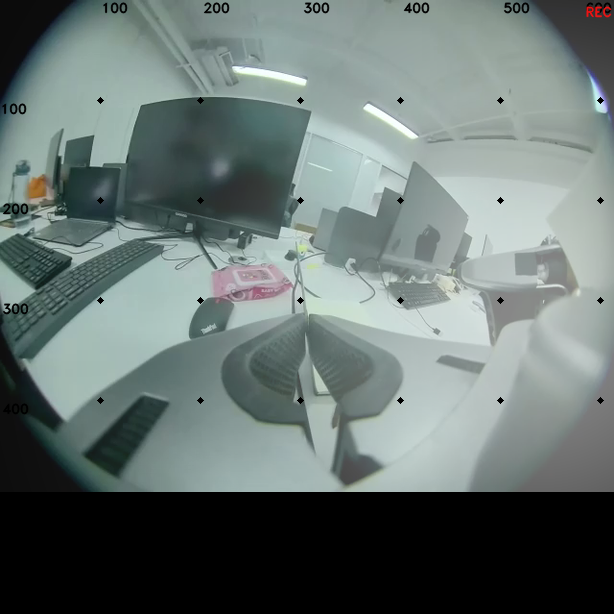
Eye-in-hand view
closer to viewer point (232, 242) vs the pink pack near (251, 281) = The pink pack near (251, 281).
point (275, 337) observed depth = 7 cm.
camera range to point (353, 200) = 318 cm.
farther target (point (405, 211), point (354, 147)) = Point (354, 147).
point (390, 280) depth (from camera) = 59 cm.
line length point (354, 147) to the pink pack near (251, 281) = 357 cm.
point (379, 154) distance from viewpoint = 296 cm.
